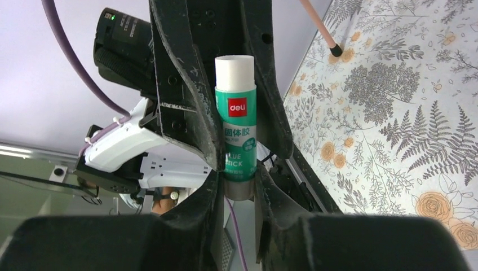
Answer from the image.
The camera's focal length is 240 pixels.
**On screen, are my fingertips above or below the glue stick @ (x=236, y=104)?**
Below.

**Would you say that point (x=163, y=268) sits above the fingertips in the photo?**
No.

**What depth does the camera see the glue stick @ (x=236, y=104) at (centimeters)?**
~11.3cm.

